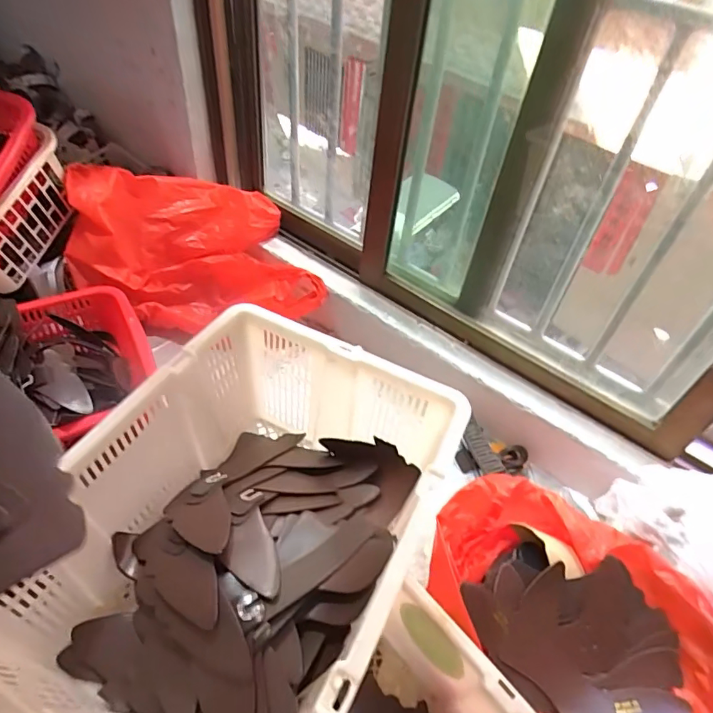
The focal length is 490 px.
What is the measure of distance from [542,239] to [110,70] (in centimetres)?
100.5

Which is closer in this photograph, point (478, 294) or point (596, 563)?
point (596, 563)

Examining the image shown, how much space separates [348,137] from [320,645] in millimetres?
768

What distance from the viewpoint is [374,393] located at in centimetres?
53.6

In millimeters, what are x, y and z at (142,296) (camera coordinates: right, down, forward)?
(-409, -114, 931)

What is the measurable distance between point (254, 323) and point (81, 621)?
1.120 ft

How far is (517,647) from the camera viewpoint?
0.578 meters

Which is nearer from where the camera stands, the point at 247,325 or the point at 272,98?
the point at 247,325

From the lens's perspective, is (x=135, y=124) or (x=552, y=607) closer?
(x=552, y=607)

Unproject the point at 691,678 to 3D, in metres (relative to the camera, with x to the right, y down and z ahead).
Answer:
(0.373, 0.360, 0.544)

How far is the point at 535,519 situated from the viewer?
66.1cm

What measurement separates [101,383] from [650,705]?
82.9cm

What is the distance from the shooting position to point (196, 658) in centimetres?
41.3

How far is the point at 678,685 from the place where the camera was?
547 mm

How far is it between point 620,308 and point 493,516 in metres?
0.409

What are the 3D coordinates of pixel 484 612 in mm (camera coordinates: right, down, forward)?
(155, 310, 591)

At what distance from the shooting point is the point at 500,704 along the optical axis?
1.539ft

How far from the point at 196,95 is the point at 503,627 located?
113.4 cm

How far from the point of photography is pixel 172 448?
55.1 cm

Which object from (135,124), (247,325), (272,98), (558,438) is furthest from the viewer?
(135,124)

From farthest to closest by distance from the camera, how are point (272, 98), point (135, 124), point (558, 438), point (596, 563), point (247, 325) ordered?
point (135, 124), point (272, 98), point (558, 438), point (596, 563), point (247, 325)

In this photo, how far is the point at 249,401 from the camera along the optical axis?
0.638 m

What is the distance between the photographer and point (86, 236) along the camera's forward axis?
892mm
